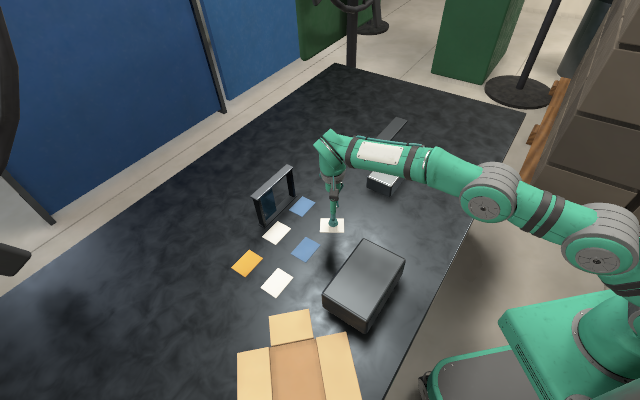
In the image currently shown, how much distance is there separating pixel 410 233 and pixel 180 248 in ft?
2.440

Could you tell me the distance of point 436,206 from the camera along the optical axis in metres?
1.144

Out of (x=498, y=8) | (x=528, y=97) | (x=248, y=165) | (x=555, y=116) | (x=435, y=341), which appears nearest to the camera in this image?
(x=248, y=165)

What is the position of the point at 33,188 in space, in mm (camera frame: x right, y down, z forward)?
(-1854, -74, 2141)

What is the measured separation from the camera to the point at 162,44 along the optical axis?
8.059 ft

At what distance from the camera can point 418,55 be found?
12.763ft

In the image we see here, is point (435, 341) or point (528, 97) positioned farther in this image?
point (528, 97)

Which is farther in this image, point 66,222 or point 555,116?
point 555,116

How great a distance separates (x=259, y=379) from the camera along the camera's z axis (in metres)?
0.783

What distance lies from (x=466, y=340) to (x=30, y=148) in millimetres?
2745

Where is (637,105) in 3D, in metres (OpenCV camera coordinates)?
(1.402, -0.417, 1.461)

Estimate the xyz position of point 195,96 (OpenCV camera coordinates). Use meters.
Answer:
(-1.081, -0.898, 2.872)

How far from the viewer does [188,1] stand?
2489 millimetres

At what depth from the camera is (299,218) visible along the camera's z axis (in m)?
1.132

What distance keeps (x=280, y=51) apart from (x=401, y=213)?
9.906ft

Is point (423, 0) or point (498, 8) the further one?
point (423, 0)

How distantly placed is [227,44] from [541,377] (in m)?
3.150

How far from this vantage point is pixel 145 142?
8.718ft

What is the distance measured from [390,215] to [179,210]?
0.744 meters

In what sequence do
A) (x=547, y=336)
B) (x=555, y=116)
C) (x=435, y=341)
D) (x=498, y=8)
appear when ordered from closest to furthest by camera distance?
(x=547, y=336) → (x=435, y=341) → (x=555, y=116) → (x=498, y=8)

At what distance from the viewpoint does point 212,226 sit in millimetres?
1124

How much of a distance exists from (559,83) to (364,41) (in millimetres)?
2238

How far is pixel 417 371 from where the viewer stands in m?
1.566
